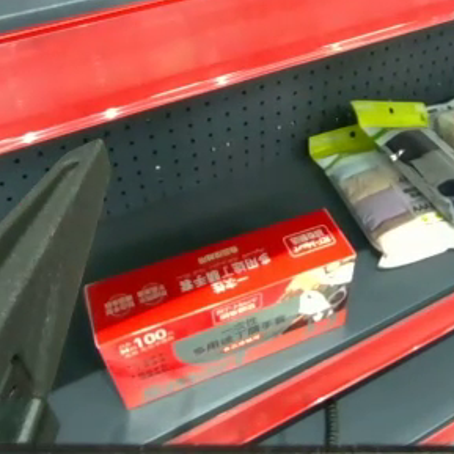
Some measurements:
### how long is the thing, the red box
I'd say 23.6 centimetres.

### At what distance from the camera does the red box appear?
Its depth is about 44.1 centimetres.

